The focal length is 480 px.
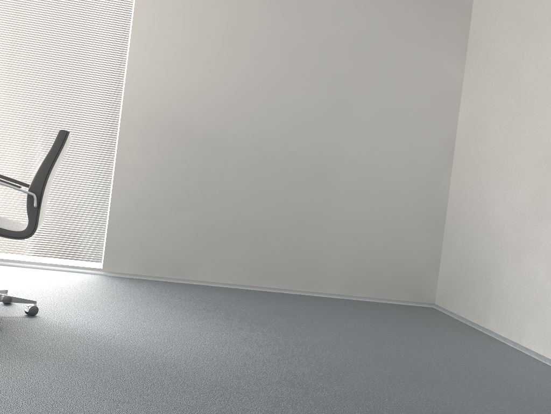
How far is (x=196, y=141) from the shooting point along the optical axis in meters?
4.23

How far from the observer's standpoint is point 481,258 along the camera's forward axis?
3930 mm

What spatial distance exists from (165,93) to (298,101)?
1188 millimetres

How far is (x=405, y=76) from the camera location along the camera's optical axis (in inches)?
177

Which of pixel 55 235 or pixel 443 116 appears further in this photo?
pixel 443 116

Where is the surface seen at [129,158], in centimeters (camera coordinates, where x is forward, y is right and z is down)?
(416, -127, -42)

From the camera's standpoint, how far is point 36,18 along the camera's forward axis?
13.4 ft

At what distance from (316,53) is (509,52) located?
1.61 m

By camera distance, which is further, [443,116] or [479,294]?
[443,116]

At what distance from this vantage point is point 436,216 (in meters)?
4.57

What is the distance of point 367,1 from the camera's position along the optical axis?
4.43 metres

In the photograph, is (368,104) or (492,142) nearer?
(492,142)

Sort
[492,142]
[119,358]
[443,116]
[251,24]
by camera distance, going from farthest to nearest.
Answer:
[443,116]
[251,24]
[492,142]
[119,358]

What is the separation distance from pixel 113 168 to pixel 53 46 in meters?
1.16

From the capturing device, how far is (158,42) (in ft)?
13.7

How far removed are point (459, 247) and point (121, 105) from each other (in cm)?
329

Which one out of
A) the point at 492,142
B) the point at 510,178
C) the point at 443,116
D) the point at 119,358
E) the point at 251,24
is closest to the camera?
the point at 119,358

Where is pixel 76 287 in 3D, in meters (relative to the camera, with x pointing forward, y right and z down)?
(3.55, -1.48, 0.59)

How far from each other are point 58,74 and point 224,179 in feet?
5.53

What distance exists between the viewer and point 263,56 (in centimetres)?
430

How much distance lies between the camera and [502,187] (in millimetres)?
3760

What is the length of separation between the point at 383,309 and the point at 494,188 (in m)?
1.36

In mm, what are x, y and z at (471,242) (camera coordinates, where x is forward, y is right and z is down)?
(4111, 1685, 304)
